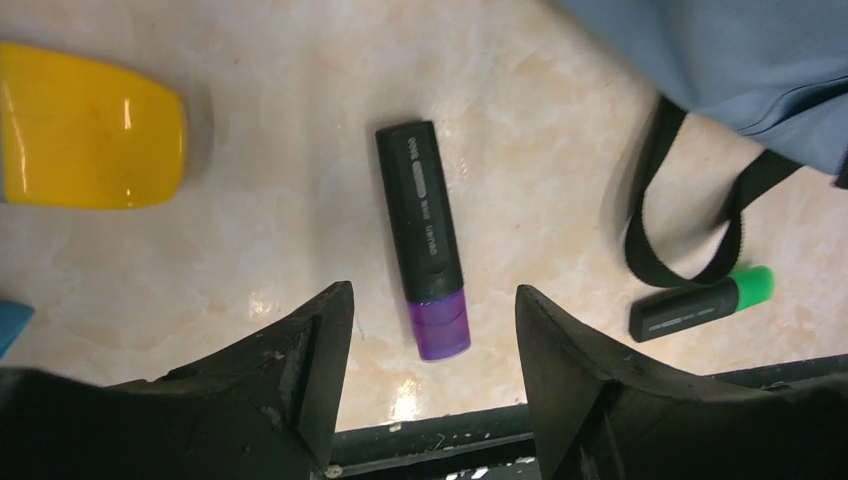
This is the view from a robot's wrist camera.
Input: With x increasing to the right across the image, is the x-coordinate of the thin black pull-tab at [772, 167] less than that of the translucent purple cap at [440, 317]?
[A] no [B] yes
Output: A
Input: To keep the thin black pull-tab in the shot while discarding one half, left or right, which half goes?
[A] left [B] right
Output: A
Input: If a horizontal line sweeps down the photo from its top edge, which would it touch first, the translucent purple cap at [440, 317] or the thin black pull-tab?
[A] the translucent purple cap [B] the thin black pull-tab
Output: B
